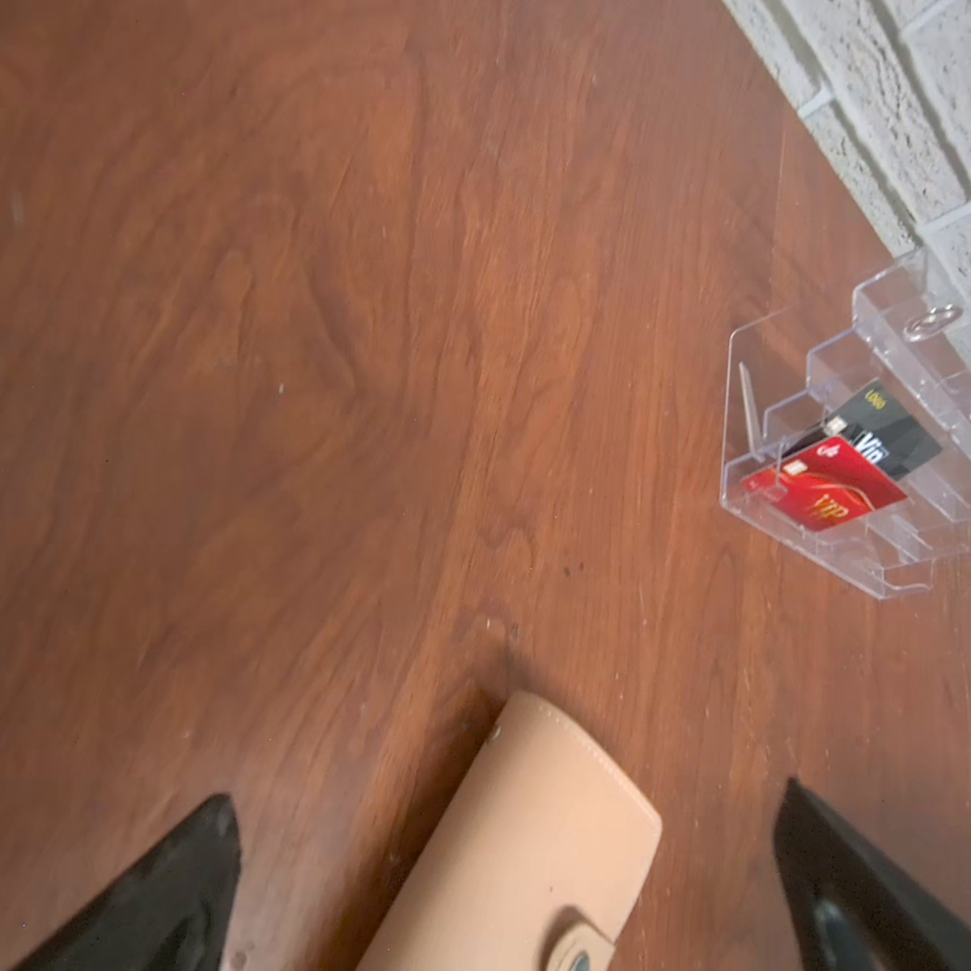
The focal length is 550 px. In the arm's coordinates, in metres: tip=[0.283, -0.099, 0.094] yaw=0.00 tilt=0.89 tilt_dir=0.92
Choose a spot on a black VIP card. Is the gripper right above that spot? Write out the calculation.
Black VIP card: at (899, 438)
Going straight down, the gripper lands at: (334, 727)
Error right in the picture ≈ 0.272 m
Error up in the picture ≈ 0.117 m
Picture right, in the arm's axes = (cos(yaw), sin(yaw)) = (cos(0.00), sin(0.00)) = (1.000, 0.000)
Picture up, in the arm's axes = (-sin(yaw), cos(yaw)) = (0.000, 1.000)
Move = error right * picture right + error up * picture up = 0.272 * (1.000, 0.000) + 0.117 * (0.000, 1.000) = (0.272, 0.117) m
New position = tip + move = (0.283, -0.099) + (0.272, 0.117) = (0.555, 0.018) m
Length of the move = sqrt(0.272^2 + 0.117^2) = 0.296 m
Lined up (within 0.02 m)? 0.296 >= 0.02, so no
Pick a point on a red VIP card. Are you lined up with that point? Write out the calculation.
Red VIP card: at (831, 495)
Going straight down, the gripper lands at: (334, 727)
Error right in the picture ≈ 0.263 m
Error up in the picture ≈ 0.092 m
Picture right, in the arm's axes = (cos(yaw), sin(yaw)) = (cos(0.00), sin(0.00)) = (1.000, 0.000)
Picture up, in the arm's axes = (-sin(yaw), cos(yaw)) = (0.000, 1.000)
Move = error right * picture right + error up * picture up = 0.263 * (1.000, 0.000) + 0.092 * (0.000, 1.000) = (0.263, 0.092) m
New position = tip + move = (0.283, -0.099) + (0.263, 0.092) = (0.546, -0.007) m
Length of the move = sqrt(0.263^2 + 0.092^2) = 0.279 m
Lined up (within 0.02 m)? 0.279 >= 0.02, so no
